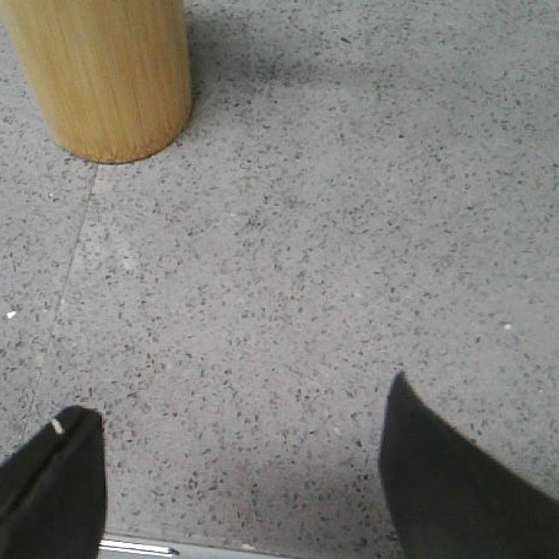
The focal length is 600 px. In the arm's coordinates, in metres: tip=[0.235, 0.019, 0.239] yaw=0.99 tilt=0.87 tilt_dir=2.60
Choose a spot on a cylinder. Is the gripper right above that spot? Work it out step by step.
Cylinder: pixel (104, 61)
Going straight down, the gripper lands at: (259, 531)
Error right in the image ≈ -0.058 m
Error up in the image ≈ 0.181 m
Image right, in the arm's axes = (cos(yaw), sin(yaw)) = (cos(0.99), sin(0.99)) = (0.549, 0.836)
Image up, in the arm's axes = (-sin(yaw), cos(yaw)) = (-0.836, 0.549)
Move = error right × image right + error up × image up = -0.058 × (0.549, 0.836) + 0.181 × (-0.836, 0.549) = (-0.183, 0.051) m
New position = tip + move = (0.235, 0.019) + (-0.183, 0.051) = (0.052, 0.070) m
Distance to move = √((-0.183)² + 0.051²) = 0.190 m
Lined up (within 0.02 m)? 0.190 ≥ 0.02, so no
